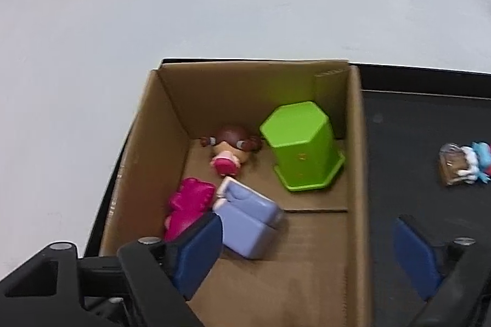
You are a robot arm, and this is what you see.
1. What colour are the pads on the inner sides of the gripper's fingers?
Dark blue
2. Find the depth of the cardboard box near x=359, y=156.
The depth is 0.245 m.
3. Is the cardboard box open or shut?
The cardboard box is open at the top.
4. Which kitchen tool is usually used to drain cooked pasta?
A colander
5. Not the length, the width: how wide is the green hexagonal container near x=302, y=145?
Around 0.048 m across.
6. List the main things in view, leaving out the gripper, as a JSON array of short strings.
["cardboard box", "green hexagonal object", "toy figure with brown hair", "bright pink toy", "lilac toy piece", "small brown, white and blue toy"]
